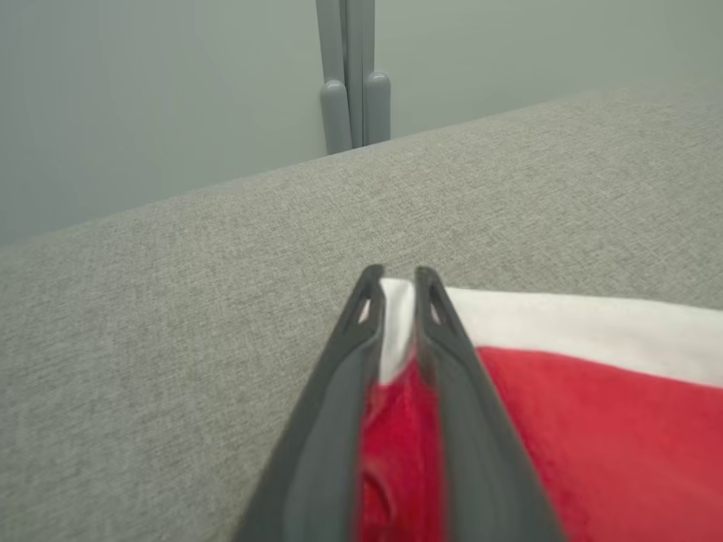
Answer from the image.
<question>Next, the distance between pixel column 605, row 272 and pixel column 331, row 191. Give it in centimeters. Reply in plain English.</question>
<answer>In the real scene, pixel column 605, row 272 and pixel column 331, row 191 are separated by 12.5 centimetres, point to point.</answer>
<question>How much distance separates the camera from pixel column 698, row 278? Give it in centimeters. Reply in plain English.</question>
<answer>Measured from the camera, pixel column 698, row 278 is 13.7 centimetres away.</answer>
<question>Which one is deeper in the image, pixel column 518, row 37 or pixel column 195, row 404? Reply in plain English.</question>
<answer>Between pixel column 195, row 404 and pixel column 518, row 37, the more distant from the lens is pixel column 518, row 37.</answer>
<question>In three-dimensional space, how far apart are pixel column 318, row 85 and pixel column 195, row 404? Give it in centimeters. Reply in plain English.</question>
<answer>Straight-line distance, pixel column 318, row 85 to pixel column 195, row 404: 49.1 centimetres.</answer>
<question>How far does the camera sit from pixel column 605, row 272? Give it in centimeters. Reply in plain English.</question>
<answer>The picture puts pixel column 605, row 272 at a depth of 14.0 centimetres.</answer>
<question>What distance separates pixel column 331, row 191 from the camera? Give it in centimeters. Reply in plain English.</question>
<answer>The range from the camera to pixel column 331, row 191 is 18.0 centimetres.</answer>
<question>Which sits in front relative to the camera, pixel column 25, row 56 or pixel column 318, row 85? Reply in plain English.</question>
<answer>The nearer to the camera, of pixel column 25, row 56 and pixel column 318, row 85, is pixel column 25, row 56.</answer>
